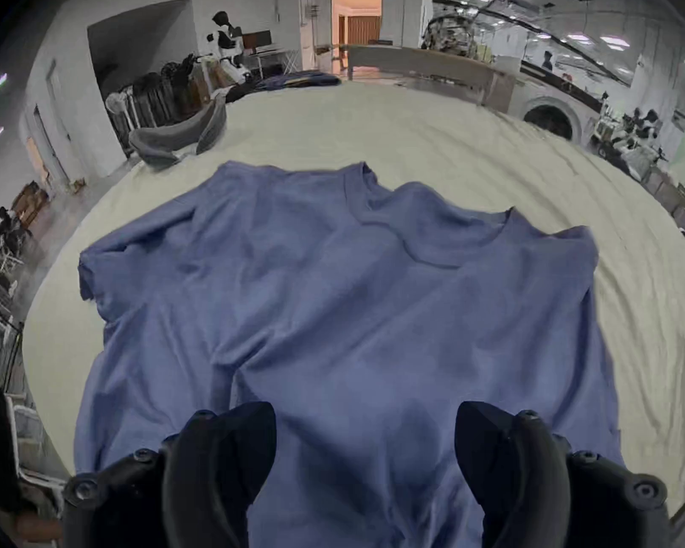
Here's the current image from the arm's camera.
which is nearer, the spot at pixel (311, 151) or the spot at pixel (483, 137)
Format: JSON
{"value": "spot at pixel (311, 151)"}

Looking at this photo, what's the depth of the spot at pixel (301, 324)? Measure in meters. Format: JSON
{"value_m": 0.156}

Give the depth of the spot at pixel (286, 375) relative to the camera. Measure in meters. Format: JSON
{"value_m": 0.143}

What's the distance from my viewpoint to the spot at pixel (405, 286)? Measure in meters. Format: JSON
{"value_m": 0.185}

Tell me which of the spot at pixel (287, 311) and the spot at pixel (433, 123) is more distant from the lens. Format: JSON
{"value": "spot at pixel (433, 123)"}

